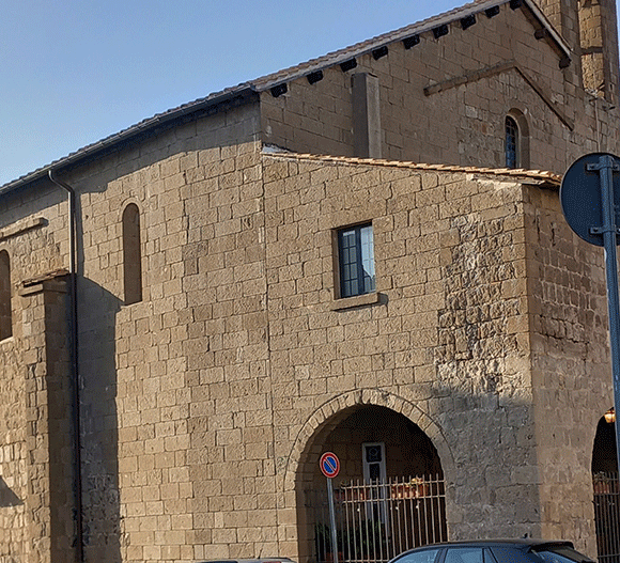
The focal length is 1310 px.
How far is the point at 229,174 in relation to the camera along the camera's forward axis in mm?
22908

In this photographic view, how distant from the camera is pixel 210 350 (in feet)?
74.8

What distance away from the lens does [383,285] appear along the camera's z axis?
66.8 feet

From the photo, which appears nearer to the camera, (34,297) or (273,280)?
(273,280)

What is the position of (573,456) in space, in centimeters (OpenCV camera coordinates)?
(379, 253, 1899)

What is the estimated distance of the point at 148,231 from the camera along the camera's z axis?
80.5 ft

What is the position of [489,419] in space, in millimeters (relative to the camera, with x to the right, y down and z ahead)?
(2552, 1968, 18777)

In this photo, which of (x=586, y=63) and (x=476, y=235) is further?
(x=586, y=63)

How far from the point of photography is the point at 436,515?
64.3 ft

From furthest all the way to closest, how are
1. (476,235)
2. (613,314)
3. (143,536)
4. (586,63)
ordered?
(586,63) > (143,536) > (476,235) > (613,314)

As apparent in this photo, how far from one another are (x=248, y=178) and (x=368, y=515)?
6.11 metres

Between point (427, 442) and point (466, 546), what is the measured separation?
27.1 ft

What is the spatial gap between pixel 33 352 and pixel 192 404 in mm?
4955

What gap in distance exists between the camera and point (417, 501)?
20.1 meters

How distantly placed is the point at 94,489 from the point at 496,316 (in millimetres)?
10003

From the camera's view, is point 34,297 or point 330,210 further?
point 34,297

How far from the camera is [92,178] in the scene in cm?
2615

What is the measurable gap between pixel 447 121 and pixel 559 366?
8.04 metres

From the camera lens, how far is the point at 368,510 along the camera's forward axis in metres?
20.7

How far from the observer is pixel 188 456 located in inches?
904

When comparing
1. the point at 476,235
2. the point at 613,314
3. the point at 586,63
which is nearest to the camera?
the point at 613,314

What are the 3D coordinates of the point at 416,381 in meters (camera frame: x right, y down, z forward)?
(1.59, 1.51, 19.73)

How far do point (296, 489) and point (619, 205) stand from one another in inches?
577
